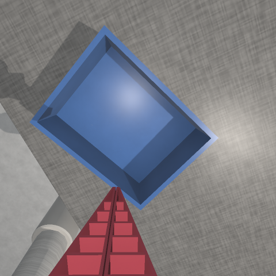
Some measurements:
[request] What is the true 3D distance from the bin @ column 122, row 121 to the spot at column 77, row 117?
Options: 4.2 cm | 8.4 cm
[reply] 8.4 cm
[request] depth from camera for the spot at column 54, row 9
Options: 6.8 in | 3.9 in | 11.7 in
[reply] 11.7 in
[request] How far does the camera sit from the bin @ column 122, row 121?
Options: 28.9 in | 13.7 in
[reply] 13.7 in
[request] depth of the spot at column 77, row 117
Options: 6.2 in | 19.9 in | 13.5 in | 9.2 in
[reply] 13.5 in
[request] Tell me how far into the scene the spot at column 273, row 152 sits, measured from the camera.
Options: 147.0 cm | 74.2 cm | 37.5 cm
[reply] 37.5 cm
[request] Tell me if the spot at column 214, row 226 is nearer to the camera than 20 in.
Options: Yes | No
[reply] Yes
